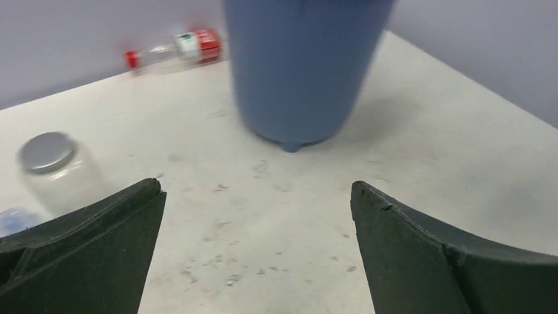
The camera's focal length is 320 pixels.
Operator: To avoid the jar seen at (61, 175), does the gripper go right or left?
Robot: right
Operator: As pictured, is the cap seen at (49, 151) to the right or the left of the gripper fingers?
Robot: left
